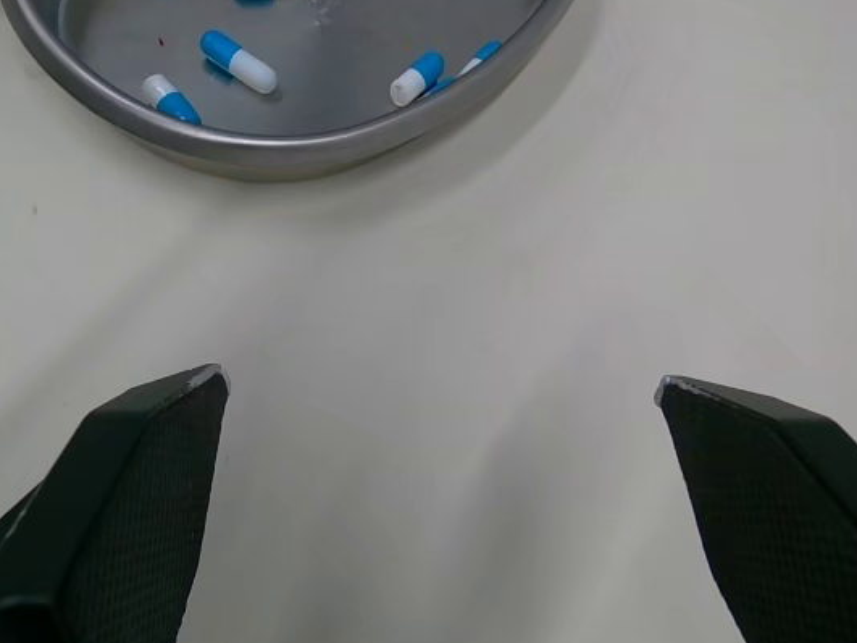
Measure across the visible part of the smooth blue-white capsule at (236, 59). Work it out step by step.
Actual size ~ 2.3 cm
Edge pixels: (202, 37), (274, 85)
Size in the image = sqrt((274 - 202)**2 + (85 - 37)**2) = 87 px
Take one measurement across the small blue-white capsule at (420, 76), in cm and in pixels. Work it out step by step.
Actual size ~ 1.9 cm
Edge pixels: (394, 102), (441, 58)
Size in the image = sqrt((441 - 394)**2 + (102 - 58)**2) = 64 px
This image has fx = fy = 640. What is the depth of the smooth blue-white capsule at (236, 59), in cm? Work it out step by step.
Distance from the camera = focal length * actual size / size in the image = 640 * 2.3 / 87 = 16.9 cm
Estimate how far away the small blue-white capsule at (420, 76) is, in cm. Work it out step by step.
Distance from the camera = focal length * actual size / size in the image = 640 * 1.9 / 64 = 19.0 cm
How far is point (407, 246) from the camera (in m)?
0.167
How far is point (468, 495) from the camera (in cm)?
15.0
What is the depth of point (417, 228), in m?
0.169
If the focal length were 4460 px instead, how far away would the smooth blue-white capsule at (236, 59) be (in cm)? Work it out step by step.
Distance from the camera = focal length * actual size / size in the image = 4460 * 2.3 / 87 = 117.9 cm
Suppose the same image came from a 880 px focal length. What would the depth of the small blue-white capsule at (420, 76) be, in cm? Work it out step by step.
Distance from the camera = focal length * actual size / size in the image = 880 * 1.9 / 64 = 26.1 cm
